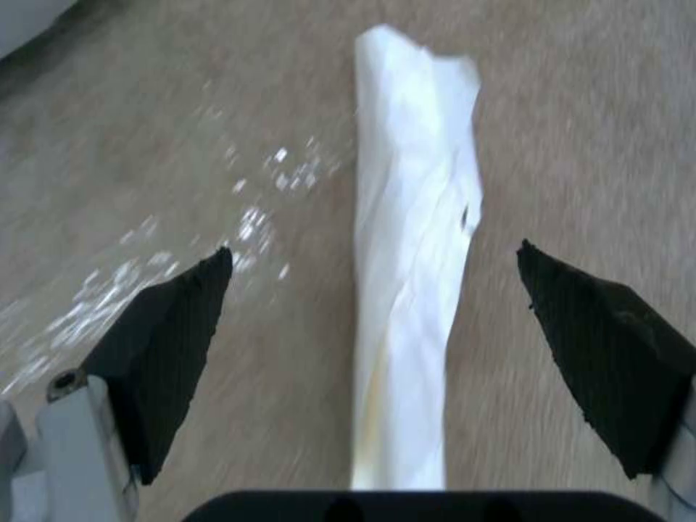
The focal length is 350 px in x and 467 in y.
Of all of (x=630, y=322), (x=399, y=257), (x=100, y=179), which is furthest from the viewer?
(x=100, y=179)

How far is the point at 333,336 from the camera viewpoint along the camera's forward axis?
247mm

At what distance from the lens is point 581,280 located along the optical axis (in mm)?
96

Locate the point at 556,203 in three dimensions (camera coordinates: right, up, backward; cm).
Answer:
(17.2, 3.6, -29.2)

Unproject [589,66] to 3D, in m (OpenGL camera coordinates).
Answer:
(0.227, 0.138, -0.332)

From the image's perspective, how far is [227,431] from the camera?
22.6 centimetres

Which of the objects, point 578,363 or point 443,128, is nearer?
point 578,363

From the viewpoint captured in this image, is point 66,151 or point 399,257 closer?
point 399,257

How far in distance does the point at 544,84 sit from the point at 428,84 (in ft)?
0.49

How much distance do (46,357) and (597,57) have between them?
0.48m

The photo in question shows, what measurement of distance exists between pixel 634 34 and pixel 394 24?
0.24m

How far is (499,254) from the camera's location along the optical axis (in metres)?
0.28

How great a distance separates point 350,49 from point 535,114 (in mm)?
168

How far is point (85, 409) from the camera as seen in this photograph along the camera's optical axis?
0.209 feet

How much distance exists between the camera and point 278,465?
22.4 centimetres

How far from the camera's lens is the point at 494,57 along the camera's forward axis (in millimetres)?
322

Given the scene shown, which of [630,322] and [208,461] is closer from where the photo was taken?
[630,322]

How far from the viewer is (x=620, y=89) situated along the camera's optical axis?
0.33 m

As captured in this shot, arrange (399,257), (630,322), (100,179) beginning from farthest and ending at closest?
1. (100,179)
2. (399,257)
3. (630,322)

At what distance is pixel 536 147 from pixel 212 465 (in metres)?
0.31

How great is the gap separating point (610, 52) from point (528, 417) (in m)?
0.28

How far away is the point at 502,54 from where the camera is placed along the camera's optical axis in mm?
324

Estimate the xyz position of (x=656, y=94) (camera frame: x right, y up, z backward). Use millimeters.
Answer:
(289, 118, -331)
